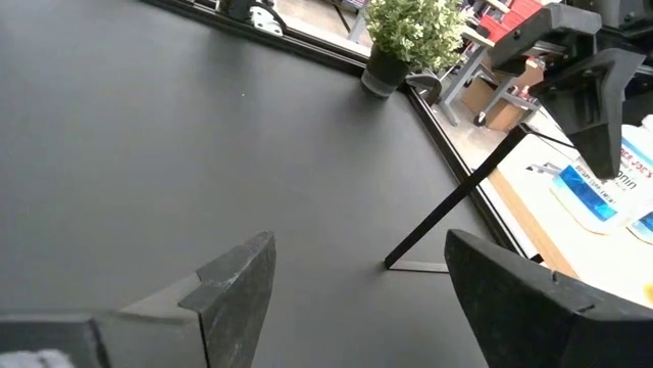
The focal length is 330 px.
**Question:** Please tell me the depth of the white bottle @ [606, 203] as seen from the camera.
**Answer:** 21.7 centimeters

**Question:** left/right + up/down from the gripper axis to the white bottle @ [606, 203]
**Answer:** Right by 17.4 centimeters and down by 3.2 centimeters

